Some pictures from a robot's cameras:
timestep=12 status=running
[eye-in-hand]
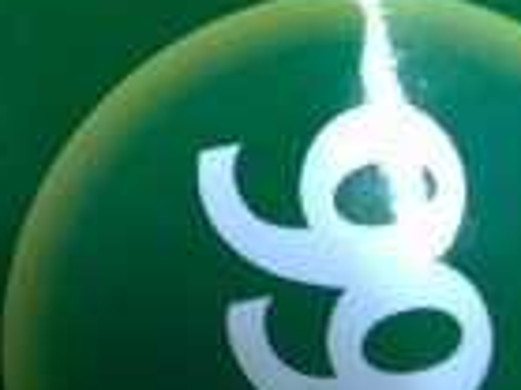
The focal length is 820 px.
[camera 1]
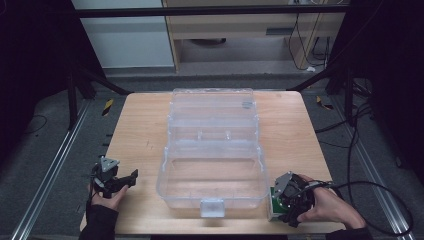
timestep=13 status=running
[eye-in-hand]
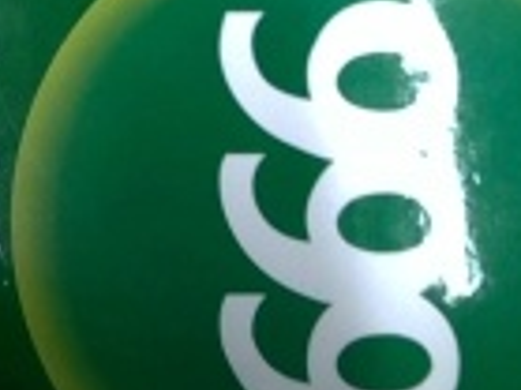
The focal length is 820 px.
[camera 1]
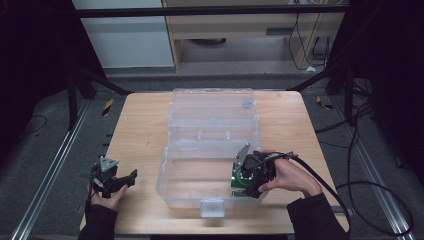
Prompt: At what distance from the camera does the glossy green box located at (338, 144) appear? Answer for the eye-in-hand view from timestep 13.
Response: Looks like 70 millimetres.

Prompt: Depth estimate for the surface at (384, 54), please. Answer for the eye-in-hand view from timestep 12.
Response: 61 millimetres from the camera.

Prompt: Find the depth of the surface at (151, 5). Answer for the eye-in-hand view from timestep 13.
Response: Close to 68 millimetres.

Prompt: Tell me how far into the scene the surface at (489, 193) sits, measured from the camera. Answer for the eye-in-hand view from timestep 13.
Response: Its depth is about 72 millimetres.

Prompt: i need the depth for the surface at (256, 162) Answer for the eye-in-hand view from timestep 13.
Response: Looks like 70 millimetres.

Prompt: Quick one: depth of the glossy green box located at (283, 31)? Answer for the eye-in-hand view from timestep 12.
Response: Roughly 60 millimetres.

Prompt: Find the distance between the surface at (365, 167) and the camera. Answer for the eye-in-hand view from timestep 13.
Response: 71 millimetres from the camera.

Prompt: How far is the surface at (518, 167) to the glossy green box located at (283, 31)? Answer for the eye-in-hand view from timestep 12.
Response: Best guess: 21 millimetres.

